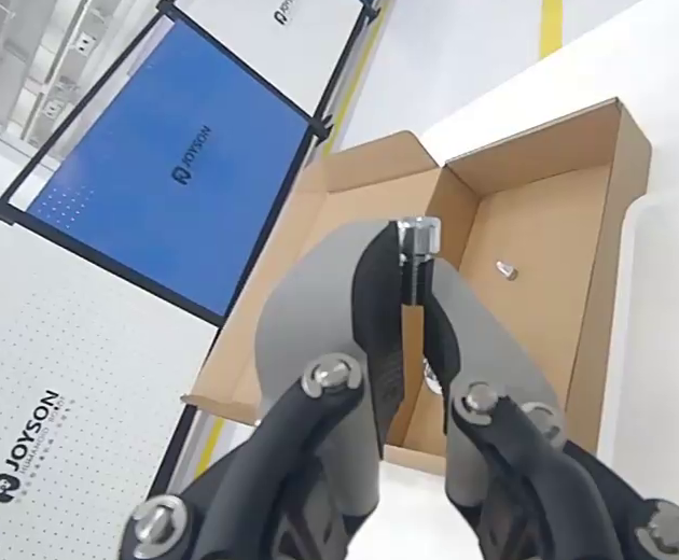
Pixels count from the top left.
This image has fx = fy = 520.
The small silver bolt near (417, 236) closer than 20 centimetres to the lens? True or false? True.
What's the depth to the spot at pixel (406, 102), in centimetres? 241.1
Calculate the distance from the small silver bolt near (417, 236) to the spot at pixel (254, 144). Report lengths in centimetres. 261.3
